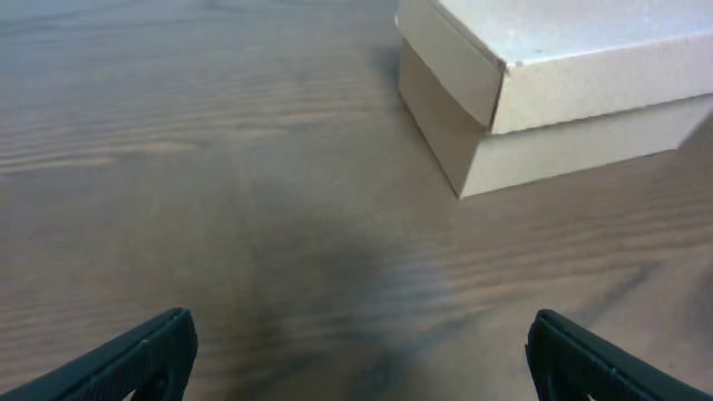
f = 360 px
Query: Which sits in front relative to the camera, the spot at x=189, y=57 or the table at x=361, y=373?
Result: The closer one is the table at x=361, y=373.
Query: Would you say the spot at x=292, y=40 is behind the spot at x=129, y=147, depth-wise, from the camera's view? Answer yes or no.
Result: Yes
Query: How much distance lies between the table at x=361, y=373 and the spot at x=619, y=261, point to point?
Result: Just about 7.0 in.
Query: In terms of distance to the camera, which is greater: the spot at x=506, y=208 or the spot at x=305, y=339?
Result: I think the spot at x=506, y=208.
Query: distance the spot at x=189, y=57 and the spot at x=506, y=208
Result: Straight line: 13.4 in.
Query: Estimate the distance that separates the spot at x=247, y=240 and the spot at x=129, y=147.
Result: roughly 5.7 in
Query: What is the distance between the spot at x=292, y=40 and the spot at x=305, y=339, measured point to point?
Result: Approximately 12.5 in.
